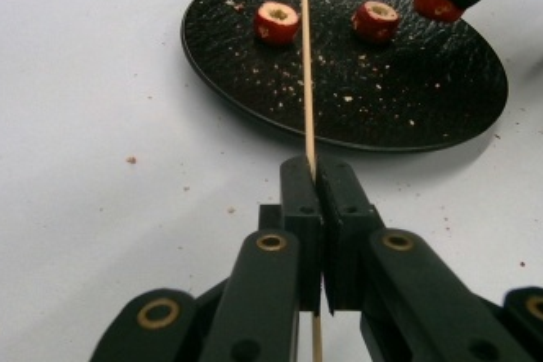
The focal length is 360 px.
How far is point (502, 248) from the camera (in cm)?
16.4
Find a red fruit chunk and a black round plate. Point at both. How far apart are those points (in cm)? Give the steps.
Red fruit chunk: at (275, 22), depth ≈ 22.2 cm
Black round plate: at (411, 95), depth ≈ 21.6 cm
Offset in the image plane ≈ 9.6 cm
Depth offset = 22.2 − 21.6 = 0.6 cm
Straight-line distance = √(offset in the image plane² + depth offset²) = √(9.6² + 0.6²) = 9.6 cm
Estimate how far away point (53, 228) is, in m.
0.146
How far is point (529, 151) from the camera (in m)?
0.210
